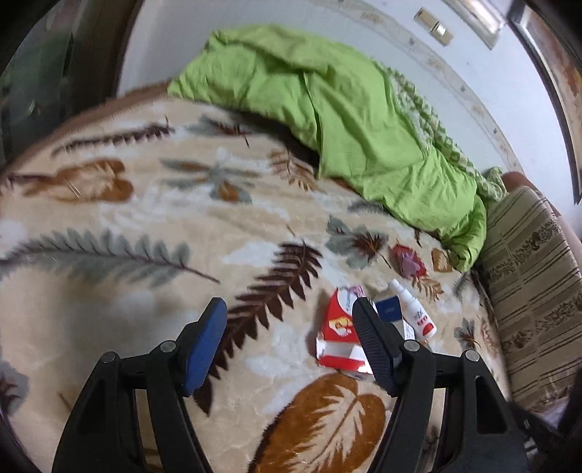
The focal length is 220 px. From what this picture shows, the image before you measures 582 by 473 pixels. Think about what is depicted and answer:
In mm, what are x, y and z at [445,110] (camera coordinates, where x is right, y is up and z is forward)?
(634, 541, 632)

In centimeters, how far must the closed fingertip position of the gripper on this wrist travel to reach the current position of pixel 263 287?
10.0

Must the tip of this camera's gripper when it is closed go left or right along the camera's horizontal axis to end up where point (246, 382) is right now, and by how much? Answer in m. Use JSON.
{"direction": "left", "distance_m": 0.035}

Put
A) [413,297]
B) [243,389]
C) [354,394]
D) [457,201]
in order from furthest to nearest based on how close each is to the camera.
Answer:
[457,201]
[413,297]
[354,394]
[243,389]

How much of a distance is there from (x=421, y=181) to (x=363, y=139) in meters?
0.248

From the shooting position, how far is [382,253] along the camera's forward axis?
1.297 ft

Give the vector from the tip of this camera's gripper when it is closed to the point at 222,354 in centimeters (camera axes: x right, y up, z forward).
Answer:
(-5.5, -5.6, 3.0)

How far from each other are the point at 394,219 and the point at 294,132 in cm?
33.8

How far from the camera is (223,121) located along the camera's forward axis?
0.423m

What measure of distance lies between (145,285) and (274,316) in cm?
12.6

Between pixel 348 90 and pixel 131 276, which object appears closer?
pixel 131 276

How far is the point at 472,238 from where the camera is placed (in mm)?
559

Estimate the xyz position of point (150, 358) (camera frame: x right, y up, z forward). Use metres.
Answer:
(-0.052, -0.043, 0.063)

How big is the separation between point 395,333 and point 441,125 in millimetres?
833

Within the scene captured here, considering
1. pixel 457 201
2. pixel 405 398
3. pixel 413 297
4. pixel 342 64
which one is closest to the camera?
pixel 405 398

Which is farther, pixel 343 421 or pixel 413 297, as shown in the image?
pixel 413 297

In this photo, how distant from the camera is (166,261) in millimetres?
188

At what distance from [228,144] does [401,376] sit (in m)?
0.419

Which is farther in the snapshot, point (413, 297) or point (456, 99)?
point (456, 99)

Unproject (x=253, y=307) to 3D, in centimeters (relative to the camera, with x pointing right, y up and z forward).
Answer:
(-3.5, -6.1, 20.5)

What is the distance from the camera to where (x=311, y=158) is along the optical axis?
19.19 inches

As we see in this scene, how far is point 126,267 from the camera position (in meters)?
0.162

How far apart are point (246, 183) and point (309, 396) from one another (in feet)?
0.954

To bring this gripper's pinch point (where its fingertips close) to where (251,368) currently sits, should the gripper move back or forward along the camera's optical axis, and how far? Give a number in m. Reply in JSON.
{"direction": "forward", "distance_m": 0.034}

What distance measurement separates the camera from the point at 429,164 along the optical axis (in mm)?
546

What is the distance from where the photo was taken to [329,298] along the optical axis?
0.854 ft

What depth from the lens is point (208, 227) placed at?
0.786ft
